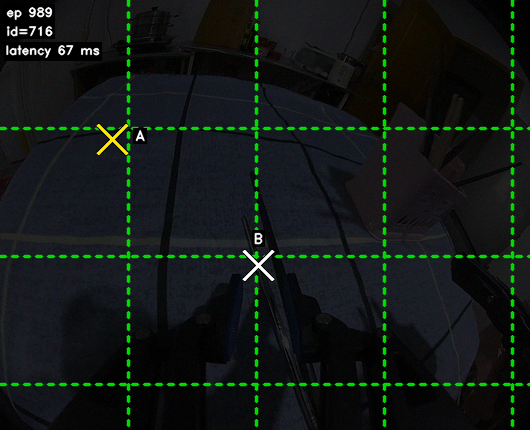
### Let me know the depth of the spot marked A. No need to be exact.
18 cm

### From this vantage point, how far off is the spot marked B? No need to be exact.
15 cm

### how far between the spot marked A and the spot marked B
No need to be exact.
22 cm

